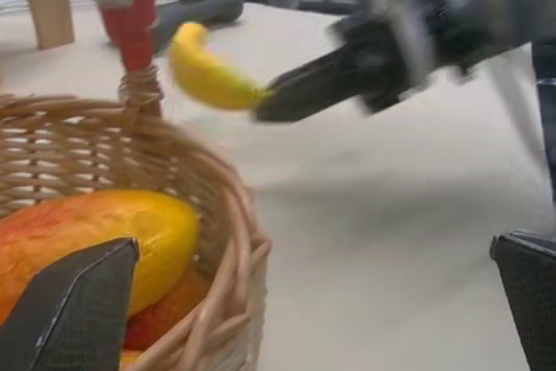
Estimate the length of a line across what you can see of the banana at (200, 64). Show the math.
Actual size ≈ 6.8 cm
Endpoints: (174, 38), (243, 109)
Apparent size = √((243 - 174)² + (109 - 38)²) = 99 px
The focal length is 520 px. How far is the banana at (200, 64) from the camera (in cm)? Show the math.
Depth = focal length × actual size / apparent size = 520 × 6.8 / 99 = 35.7 cm
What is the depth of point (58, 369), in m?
0.065
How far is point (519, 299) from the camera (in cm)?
9.3
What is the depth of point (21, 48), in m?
0.637
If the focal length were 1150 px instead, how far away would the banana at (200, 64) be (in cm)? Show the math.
Depth = focal length × actual size / apparent size = 1150 × 6.8 / 99 = 79.0 cm
